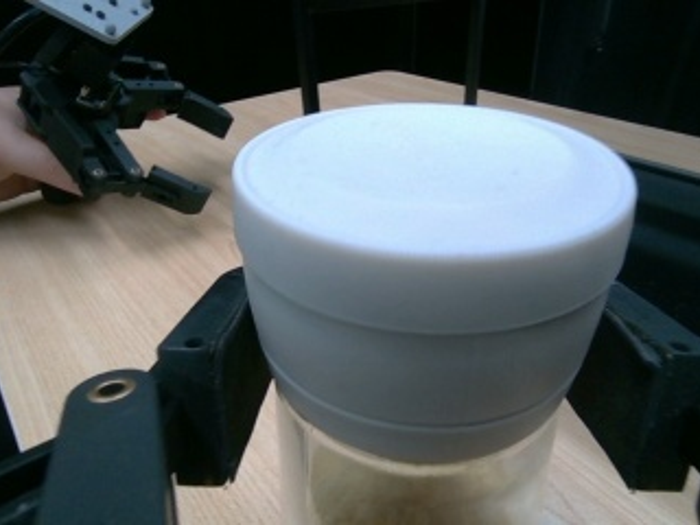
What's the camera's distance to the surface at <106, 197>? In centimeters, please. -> 37.2 cm
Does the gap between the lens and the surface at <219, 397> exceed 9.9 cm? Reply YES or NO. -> NO
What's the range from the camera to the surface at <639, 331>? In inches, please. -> 2.8 in
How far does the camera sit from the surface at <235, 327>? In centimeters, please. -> 7.6 cm
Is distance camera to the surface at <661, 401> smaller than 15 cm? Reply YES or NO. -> YES
